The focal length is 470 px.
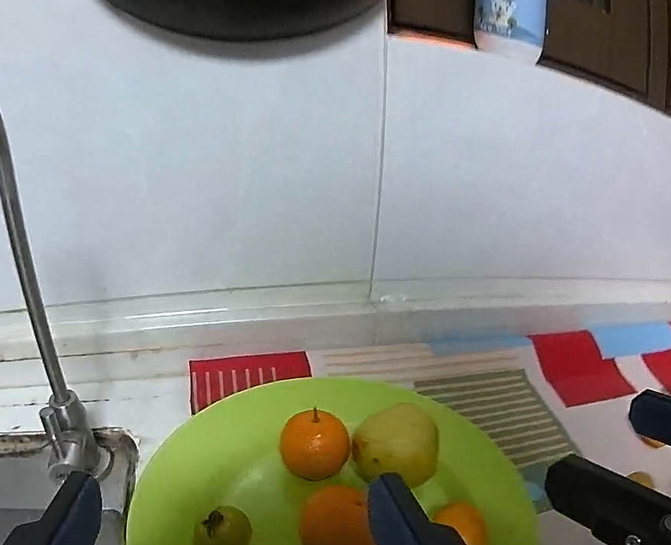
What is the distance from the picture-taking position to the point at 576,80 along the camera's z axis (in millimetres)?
340

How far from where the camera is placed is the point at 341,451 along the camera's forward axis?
243 millimetres

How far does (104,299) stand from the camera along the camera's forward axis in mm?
314

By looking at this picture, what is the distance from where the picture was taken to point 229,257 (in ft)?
1.077

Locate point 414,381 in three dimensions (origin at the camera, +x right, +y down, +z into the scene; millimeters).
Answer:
(61, 80, 345)

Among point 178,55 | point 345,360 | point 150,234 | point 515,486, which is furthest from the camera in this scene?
point 345,360

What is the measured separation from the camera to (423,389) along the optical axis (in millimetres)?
340

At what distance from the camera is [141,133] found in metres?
0.275

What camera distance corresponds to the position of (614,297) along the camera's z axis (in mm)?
439

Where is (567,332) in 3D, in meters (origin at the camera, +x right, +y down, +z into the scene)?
(0.230, 0.048, 0.418)

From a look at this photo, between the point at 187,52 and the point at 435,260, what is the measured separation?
239 mm

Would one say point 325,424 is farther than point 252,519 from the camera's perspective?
Yes

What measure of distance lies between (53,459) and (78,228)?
6.20 inches

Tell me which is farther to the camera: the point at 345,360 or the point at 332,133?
the point at 345,360

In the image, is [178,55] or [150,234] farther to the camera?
[150,234]

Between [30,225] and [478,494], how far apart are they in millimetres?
337

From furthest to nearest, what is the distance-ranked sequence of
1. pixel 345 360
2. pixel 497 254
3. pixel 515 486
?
1. pixel 497 254
2. pixel 345 360
3. pixel 515 486

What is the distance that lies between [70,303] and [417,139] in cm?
28.1

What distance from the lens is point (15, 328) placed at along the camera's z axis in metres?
0.292

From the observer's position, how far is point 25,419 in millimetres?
272

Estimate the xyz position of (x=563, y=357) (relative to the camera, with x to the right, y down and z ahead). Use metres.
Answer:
(0.212, 0.067, 0.389)

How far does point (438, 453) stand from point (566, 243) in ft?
0.820

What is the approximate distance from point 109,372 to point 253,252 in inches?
5.57
